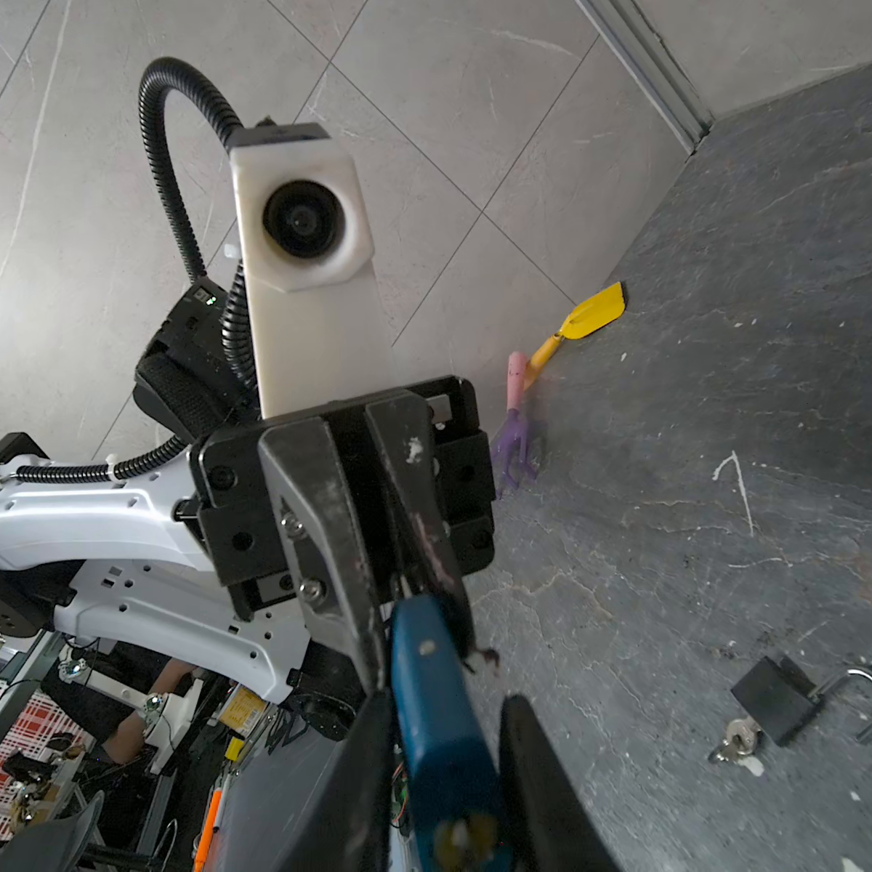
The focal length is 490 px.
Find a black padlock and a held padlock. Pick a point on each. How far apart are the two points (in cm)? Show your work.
Black padlock: pixel (774, 701), depth ≈ 25.9 cm
Held padlock: pixel (445, 724), depth ≈ 7.3 cm
Difference across the image ≈ 19.7 cm
Depth difference = 25.9 - 7.3 = 18.6 cm
Straight-line distance = sqrt(difference across the image^2 + depth difference^2) = sqrt(19.7^2 + 18.6^2) = 27.1 cm
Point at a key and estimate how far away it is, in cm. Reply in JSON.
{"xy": [733, 740], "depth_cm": 26.8}
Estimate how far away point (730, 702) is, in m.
0.28
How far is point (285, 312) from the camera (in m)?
0.15
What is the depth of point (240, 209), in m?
0.13
